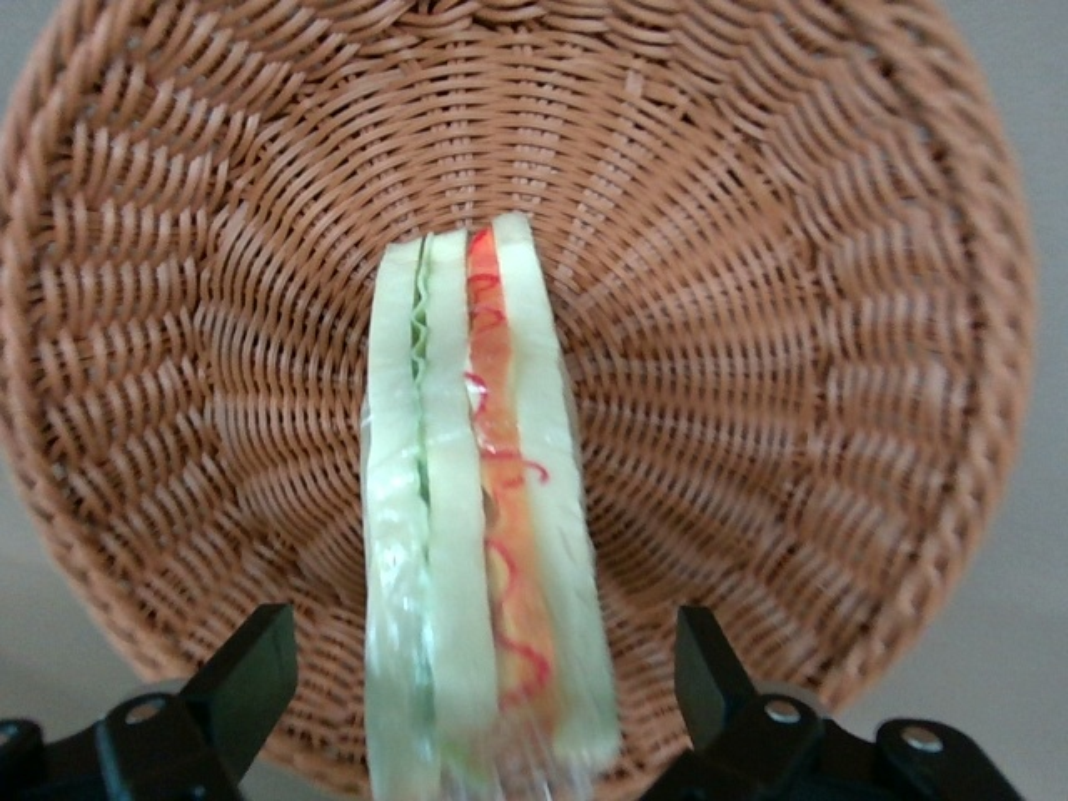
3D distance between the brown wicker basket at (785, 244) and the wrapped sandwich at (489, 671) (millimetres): 160
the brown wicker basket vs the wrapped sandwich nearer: wrapped sandwich
